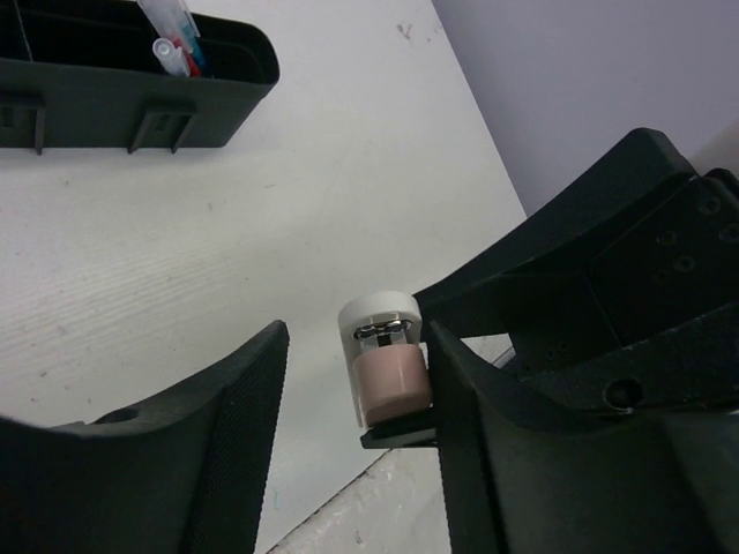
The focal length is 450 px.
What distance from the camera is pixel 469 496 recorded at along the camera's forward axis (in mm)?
90

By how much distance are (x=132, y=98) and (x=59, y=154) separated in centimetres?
8.1

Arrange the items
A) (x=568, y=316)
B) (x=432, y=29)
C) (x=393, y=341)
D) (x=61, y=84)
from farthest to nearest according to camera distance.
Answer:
(x=432, y=29)
(x=61, y=84)
(x=568, y=316)
(x=393, y=341)

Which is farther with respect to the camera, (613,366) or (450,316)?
(450,316)

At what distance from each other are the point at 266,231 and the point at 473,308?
279 mm

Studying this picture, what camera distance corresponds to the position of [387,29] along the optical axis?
589 millimetres

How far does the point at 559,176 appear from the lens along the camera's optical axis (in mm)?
676

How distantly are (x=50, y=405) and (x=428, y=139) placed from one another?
486 mm

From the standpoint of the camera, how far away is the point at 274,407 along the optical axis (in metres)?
0.134

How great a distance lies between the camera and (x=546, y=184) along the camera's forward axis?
2.269ft

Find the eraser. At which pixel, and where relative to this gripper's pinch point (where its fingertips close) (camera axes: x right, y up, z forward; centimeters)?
[387, 372], offset (1.1, -0.4, -0.9)

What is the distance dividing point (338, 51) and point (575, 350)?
0.476 metres

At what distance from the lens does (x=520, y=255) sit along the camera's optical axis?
152 mm

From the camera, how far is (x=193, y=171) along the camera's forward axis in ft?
1.239

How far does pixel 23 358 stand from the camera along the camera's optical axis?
0.279 m

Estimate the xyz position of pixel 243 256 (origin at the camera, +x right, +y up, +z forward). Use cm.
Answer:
(-11.5, 2.0, 38.6)

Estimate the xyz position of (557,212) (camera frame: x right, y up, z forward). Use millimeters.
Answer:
(60, 22, 149)

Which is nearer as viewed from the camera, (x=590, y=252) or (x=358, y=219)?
(x=590, y=252)
